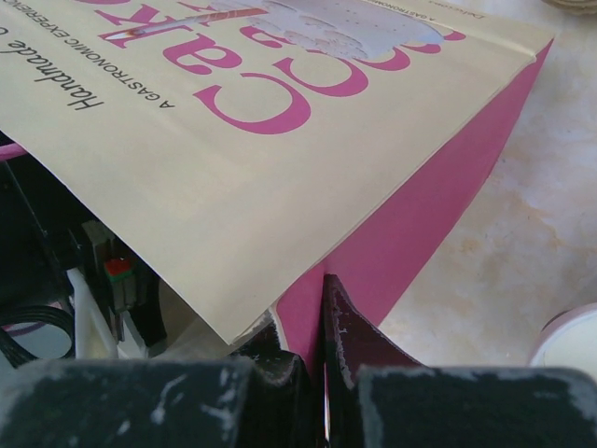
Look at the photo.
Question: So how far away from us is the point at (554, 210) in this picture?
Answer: I'd say 0.284 m.

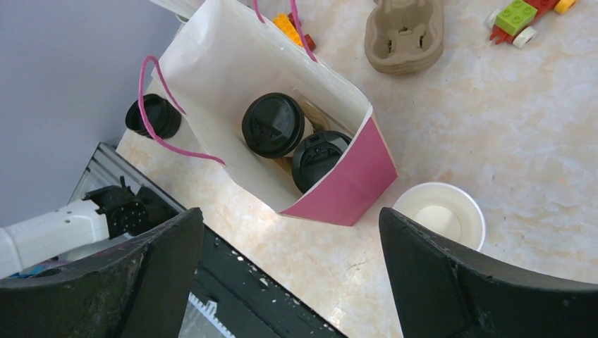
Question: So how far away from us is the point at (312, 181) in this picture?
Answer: I'd say 0.371 m.

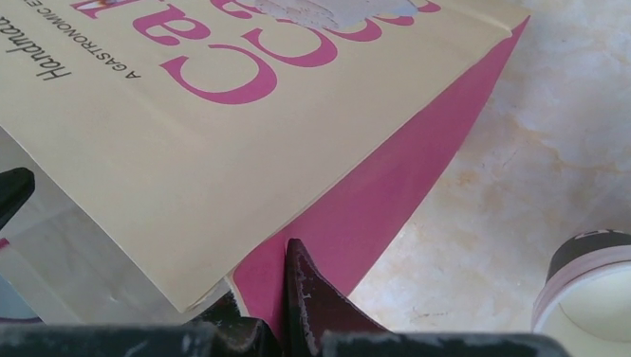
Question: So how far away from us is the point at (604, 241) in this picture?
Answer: I'd say 0.244 m.

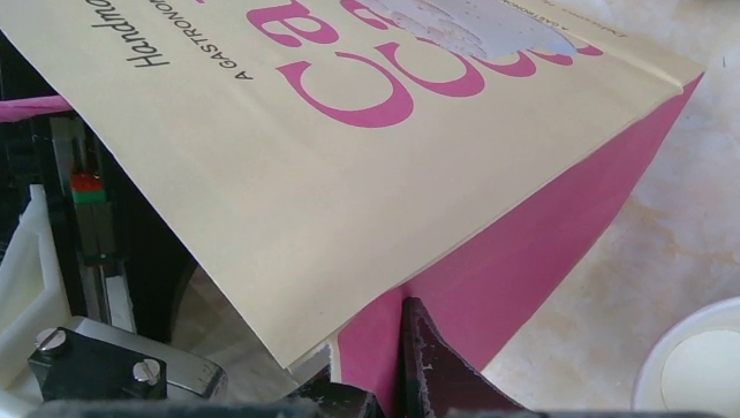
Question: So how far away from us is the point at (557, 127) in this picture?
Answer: I'd say 0.167 m.

